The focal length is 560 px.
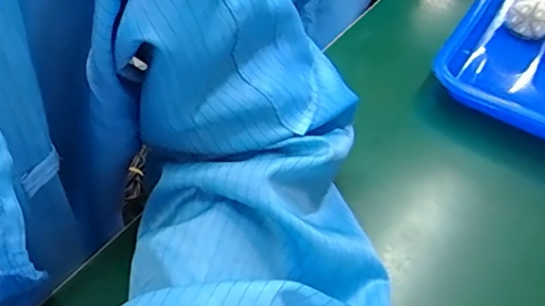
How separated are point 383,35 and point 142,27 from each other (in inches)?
27.62

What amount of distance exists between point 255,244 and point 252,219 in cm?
1.2

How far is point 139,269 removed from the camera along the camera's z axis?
265 millimetres

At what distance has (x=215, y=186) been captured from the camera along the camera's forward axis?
0.269 meters

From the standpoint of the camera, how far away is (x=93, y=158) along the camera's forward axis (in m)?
0.273

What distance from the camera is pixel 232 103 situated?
262 millimetres

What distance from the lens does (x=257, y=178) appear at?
265 millimetres

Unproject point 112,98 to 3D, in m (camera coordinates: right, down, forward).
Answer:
(-0.072, -0.024, 0.242)

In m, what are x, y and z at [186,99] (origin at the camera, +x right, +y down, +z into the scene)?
(-0.038, -0.023, 0.239)

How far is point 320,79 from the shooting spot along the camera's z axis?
328 mm

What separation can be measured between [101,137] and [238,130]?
6.7 centimetres

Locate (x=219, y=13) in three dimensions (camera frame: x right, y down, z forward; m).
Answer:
(-0.022, -0.058, 0.229)

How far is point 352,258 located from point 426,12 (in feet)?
1.928

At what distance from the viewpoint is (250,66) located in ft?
0.897

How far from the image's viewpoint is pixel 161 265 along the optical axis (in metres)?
0.247

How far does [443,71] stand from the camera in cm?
45.7

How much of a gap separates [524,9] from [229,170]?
392 mm
